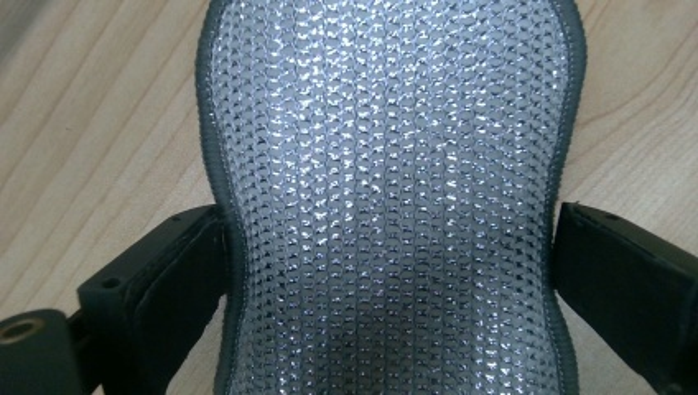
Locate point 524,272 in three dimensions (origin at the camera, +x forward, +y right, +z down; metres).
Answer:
(0.081, 0.040, 0.017)

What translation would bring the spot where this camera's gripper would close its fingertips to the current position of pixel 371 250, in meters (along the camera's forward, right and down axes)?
(-0.035, -0.005, 0.004)

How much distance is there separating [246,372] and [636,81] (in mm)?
126

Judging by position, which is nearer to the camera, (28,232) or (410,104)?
(410,104)

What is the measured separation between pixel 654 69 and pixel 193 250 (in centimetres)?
12.5

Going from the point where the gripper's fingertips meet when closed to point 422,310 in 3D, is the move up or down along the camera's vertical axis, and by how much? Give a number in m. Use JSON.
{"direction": "down", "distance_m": 0.018}

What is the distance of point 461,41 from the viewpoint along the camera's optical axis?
0.074 m

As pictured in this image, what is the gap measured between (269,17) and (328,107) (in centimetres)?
2.3

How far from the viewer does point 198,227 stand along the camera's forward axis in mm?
77

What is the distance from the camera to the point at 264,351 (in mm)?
82

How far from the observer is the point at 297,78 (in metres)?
0.076

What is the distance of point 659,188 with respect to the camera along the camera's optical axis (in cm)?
9.8

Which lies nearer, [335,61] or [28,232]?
[335,61]

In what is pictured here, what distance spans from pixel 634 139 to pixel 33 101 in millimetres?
173

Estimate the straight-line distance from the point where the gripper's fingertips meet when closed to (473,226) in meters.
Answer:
0.039

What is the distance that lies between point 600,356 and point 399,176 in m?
0.083

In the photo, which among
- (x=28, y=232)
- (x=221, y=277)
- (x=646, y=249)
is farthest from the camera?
(x=28, y=232)

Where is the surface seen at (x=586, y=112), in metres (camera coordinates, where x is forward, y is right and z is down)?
(0.098, 0.065, -0.023)

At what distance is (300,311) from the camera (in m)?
0.080

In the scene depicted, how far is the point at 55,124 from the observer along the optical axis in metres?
0.105

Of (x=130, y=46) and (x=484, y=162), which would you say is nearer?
(x=484, y=162)

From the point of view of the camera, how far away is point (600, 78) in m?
0.097

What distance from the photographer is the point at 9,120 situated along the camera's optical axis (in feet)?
0.347

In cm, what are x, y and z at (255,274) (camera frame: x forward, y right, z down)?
(8.2, -2.1, 1.7)

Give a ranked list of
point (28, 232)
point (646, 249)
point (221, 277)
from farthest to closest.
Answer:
point (28, 232), point (221, 277), point (646, 249)

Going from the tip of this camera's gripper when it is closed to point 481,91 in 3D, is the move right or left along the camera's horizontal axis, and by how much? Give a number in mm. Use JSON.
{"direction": "right", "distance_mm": 19}
